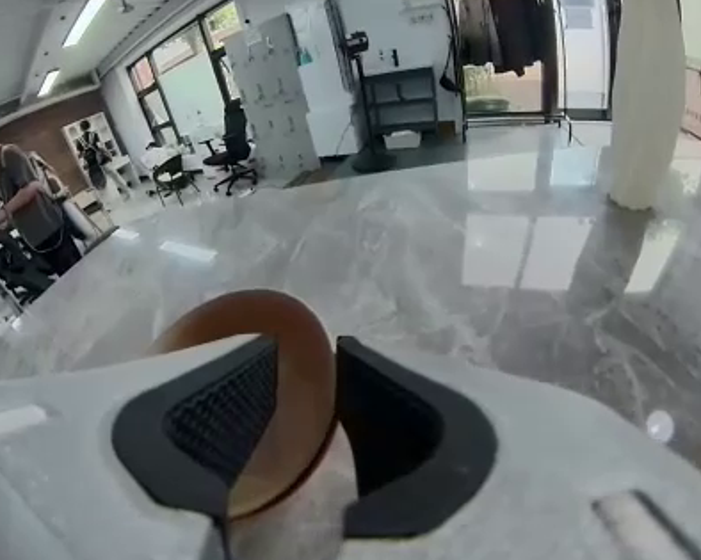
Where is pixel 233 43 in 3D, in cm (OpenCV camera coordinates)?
(-123.0, -254.5, 200.7)

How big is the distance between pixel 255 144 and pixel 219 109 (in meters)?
1.349

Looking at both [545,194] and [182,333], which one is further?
[545,194]

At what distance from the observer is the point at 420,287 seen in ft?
0.709

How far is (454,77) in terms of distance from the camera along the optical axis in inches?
81.99

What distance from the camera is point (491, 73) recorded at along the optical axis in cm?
211.3

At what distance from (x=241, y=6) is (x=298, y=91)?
4.917ft

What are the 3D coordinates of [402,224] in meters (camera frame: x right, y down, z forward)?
(0.056, -0.056, 0.278)

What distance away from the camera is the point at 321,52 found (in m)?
2.011

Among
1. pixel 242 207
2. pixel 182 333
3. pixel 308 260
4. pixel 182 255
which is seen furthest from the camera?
pixel 242 207

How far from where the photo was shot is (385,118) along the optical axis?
2.452m

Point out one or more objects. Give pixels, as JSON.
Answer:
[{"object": "person", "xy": [18, 194]}]

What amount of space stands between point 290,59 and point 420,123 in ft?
4.881

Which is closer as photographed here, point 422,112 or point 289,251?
point 289,251

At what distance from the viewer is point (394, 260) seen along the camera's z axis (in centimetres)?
24.2

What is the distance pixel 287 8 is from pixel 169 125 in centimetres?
349.3

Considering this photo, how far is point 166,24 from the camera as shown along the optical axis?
2.217 m

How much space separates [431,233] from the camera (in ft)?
0.851
